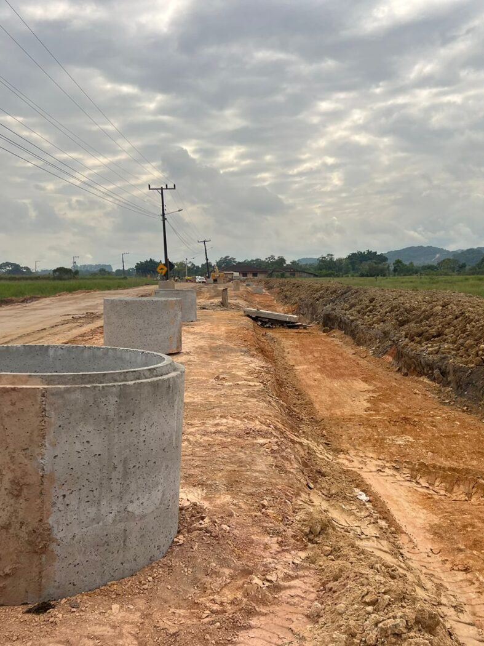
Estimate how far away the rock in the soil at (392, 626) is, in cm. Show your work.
Endpoints: (377, 629), (406, 625)
Actual size ≈ 17.3 cm
Size in the image = √((406 − 377)² + (629 − 625)²) = 29 px
Focal length ≈ 540 px
Depth = focal length × actual size ÷ size in the image = 540 × 17.3 ÷ 29 = 322.1 cm
